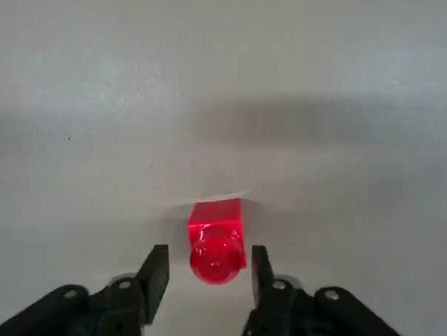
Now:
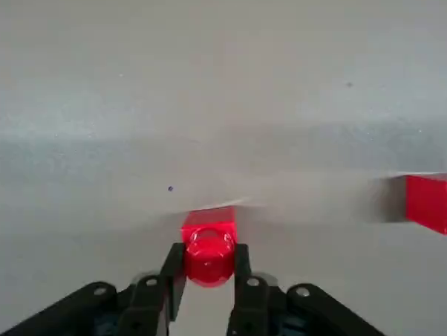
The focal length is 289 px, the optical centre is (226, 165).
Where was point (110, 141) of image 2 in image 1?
out of view
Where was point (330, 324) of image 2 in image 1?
on the gripper
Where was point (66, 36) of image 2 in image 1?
out of view
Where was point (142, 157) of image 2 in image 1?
out of view
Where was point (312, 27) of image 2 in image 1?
out of view
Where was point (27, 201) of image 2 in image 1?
[371, 63]
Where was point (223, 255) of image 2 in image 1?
moved
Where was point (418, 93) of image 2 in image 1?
out of view
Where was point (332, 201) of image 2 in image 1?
out of view
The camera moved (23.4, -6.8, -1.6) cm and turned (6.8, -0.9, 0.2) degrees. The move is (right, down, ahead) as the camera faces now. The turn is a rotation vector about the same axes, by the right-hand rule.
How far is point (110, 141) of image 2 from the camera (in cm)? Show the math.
Same point in image 1: out of view, so can't triangulate
Estimated depth ≈ 19.7 cm
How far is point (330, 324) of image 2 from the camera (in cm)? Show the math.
Same point in image 1: it moves with the camera, so can't triangulate
Estimated depth ≈ 8.5 cm
